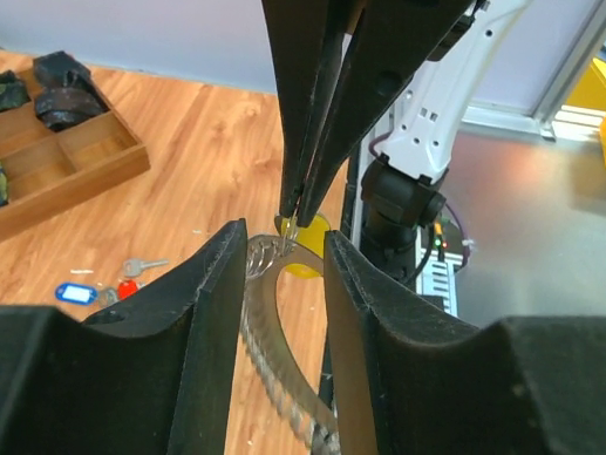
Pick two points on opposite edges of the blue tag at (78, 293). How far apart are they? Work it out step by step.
Real size: about 4.7 cm
Edge pixels: (56, 290), (96, 297)
Size in the image = sqrt((96 - 56)^2 + (297 - 290)^2) = 41 px
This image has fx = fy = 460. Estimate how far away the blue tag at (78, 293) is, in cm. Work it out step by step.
Distance from the camera = focal length * real size / size in the image = 460 * 4.7 / 41 = 52.7 cm
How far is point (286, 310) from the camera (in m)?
0.523
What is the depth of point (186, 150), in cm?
67.6
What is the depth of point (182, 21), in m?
0.769
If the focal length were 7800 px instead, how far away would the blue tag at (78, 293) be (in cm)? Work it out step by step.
Distance from the camera = focal length * real size / size in the image = 7800 * 4.7 / 41 = 894.1 cm
